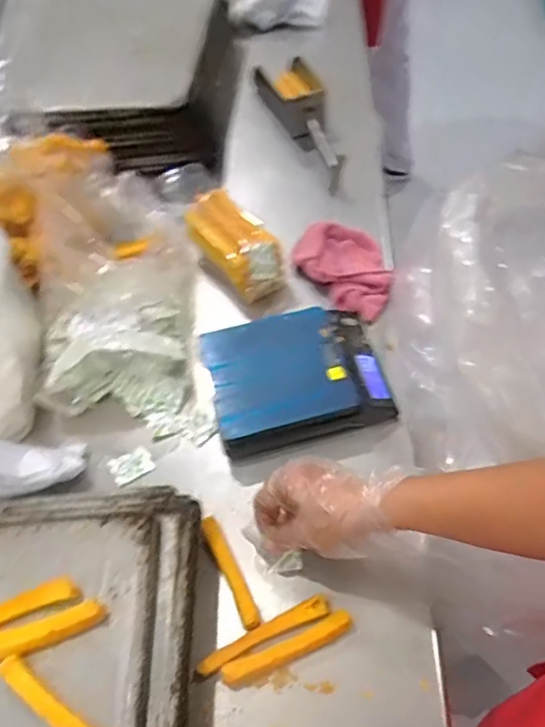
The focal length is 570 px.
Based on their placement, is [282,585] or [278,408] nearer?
[282,585]

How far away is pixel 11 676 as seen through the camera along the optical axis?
458 mm

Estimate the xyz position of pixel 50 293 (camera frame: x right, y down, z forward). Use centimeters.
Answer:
(-25.8, -7.2, 76.9)

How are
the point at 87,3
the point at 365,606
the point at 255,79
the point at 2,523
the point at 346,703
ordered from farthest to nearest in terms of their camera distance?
the point at 87,3 → the point at 255,79 → the point at 2,523 → the point at 365,606 → the point at 346,703

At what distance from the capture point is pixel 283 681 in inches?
19.01

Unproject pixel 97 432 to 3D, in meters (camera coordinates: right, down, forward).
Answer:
(-0.196, 0.087, 0.688)

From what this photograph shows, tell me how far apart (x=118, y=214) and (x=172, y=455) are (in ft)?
1.11

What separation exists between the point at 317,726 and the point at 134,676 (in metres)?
0.17

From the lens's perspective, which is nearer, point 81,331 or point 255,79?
point 81,331

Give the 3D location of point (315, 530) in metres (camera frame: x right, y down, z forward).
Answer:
(0.038, 0.148, 0.483)

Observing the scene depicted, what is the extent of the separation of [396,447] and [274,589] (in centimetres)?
20.6

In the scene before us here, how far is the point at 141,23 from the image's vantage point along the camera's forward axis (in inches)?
46.34

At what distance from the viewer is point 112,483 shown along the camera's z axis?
2.128 feet

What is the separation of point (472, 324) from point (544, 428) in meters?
0.11

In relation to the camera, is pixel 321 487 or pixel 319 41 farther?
pixel 319 41

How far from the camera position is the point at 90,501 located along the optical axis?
0.58m

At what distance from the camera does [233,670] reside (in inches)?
18.85

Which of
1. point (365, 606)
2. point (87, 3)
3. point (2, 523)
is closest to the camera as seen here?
point (365, 606)

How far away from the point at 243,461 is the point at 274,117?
59.2 cm

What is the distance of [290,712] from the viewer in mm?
466

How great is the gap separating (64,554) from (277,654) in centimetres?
21.5

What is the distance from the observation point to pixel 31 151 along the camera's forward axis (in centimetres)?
77.6

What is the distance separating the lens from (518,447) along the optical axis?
19.18 inches
